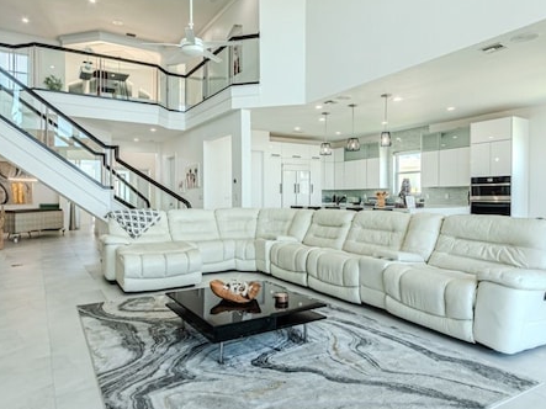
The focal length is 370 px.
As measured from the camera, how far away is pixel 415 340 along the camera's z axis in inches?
123

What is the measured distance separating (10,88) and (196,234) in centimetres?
438

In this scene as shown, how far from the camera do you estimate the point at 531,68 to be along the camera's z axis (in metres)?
5.10

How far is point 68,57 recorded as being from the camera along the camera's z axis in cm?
800

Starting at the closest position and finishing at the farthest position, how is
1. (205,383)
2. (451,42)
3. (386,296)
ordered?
1. (205,383)
2. (386,296)
3. (451,42)

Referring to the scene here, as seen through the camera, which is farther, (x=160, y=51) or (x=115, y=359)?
(x=160, y=51)

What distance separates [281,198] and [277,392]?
746 cm

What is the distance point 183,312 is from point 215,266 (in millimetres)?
2529

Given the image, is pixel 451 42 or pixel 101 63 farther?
pixel 101 63

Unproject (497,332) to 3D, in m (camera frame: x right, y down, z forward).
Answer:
(1.60, 0.92, 2.81)

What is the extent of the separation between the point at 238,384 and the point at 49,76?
8.30 metres

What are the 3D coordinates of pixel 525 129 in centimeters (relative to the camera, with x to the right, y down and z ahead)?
(481, -144, 744)

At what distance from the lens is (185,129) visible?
9.03 m

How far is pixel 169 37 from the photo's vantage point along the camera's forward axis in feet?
35.1

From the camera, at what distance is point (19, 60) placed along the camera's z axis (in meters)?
7.38

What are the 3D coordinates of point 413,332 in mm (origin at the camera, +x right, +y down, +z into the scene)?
(1209, 1109, 3331)

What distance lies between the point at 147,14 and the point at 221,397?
9.74 meters

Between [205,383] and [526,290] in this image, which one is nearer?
[205,383]

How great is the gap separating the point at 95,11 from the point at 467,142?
9364 millimetres

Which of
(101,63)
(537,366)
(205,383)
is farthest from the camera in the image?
(101,63)

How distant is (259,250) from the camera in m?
5.59

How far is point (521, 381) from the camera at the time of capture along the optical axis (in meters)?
2.50

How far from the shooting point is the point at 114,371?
245 centimetres
